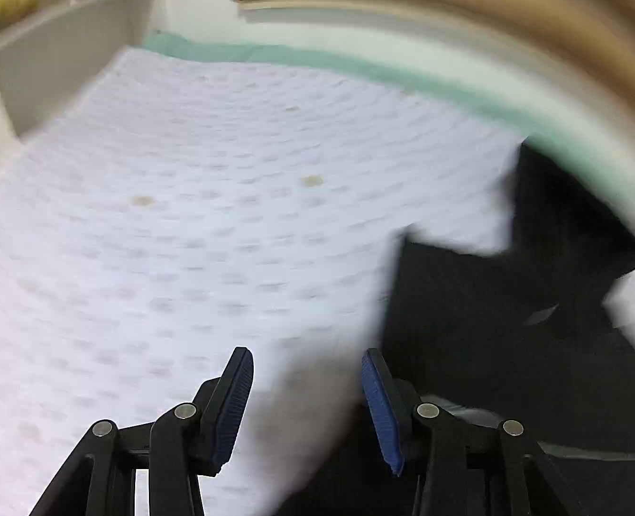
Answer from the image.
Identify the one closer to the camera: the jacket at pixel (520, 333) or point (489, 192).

The jacket at pixel (520, 333).

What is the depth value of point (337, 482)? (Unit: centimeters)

I'd estimate 16.7 centimeters.

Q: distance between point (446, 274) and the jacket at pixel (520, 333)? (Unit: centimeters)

10.7 centimeters

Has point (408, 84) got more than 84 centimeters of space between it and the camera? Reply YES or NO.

NO.

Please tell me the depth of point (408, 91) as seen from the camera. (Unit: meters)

Estimated at 0.506 meters.

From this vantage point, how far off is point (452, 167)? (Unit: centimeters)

Close to 41.5 centimeters.

